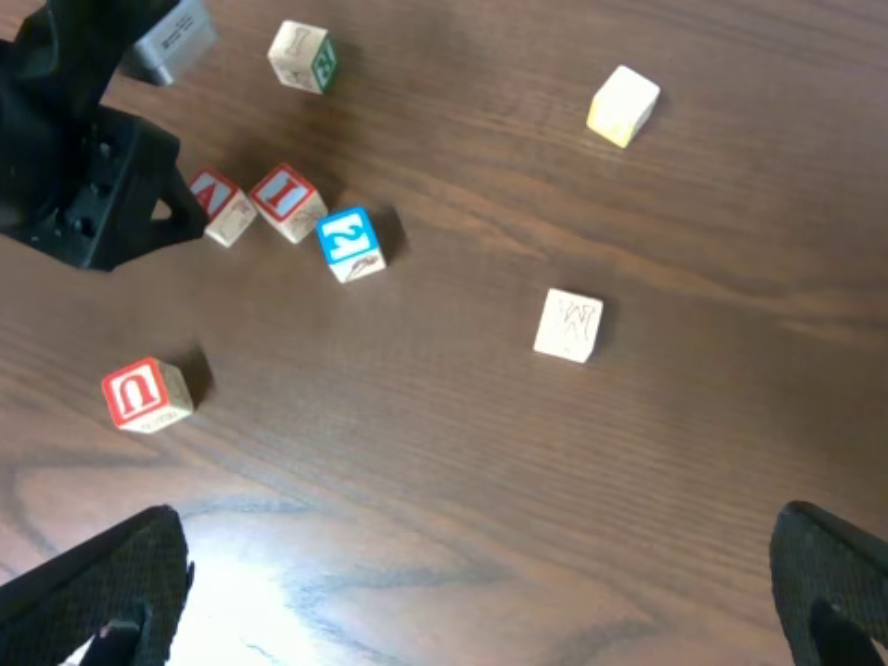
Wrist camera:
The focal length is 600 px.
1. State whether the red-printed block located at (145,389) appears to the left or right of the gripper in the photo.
left
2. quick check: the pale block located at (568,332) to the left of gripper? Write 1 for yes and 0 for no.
0
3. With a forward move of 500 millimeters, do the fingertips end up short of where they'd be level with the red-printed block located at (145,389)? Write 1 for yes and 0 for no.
0
